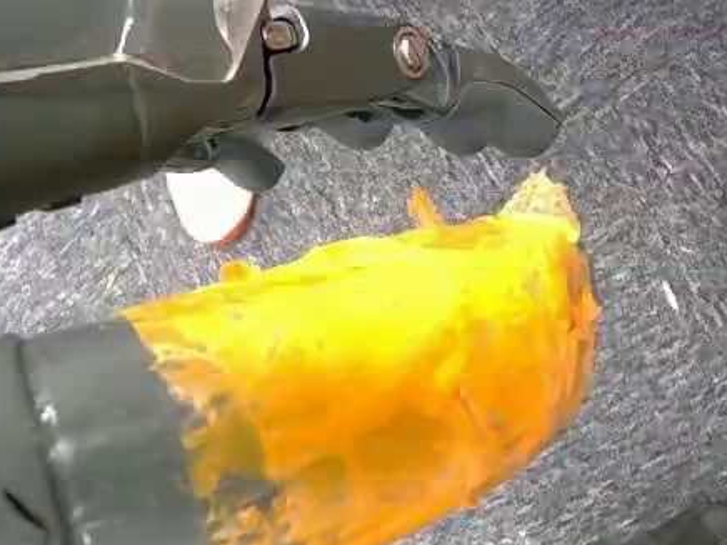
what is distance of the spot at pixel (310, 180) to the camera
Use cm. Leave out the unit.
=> 79.0
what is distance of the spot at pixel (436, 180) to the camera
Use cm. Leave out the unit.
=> 72.5
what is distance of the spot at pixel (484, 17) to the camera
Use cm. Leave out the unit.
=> 73.6
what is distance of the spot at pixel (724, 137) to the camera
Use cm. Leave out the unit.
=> 61.6
